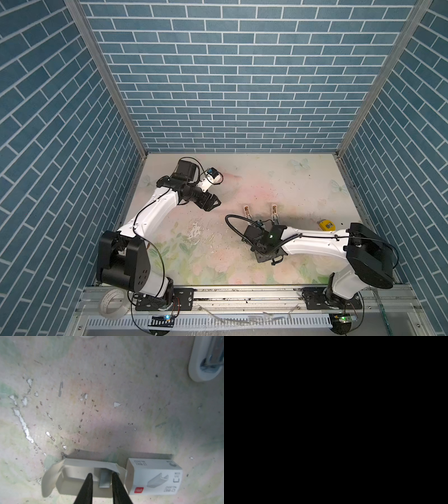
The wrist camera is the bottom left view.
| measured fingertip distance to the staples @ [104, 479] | 0.004 m. |
